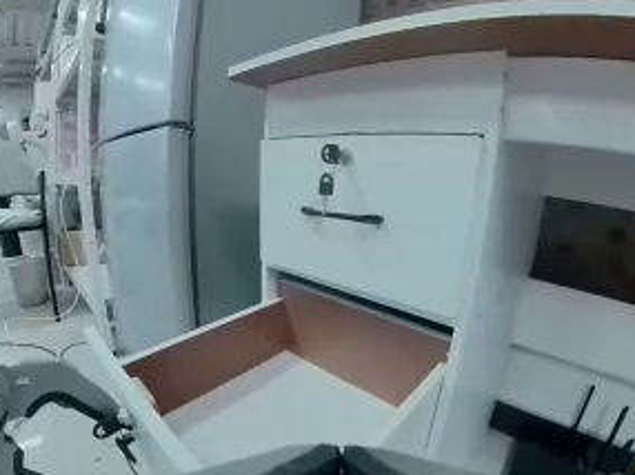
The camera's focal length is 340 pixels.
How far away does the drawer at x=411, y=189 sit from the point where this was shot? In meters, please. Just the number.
0.32

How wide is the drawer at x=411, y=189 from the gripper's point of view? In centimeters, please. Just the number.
18

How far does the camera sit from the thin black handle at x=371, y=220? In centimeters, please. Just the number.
34

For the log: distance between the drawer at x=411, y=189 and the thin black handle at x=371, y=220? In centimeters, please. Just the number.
5

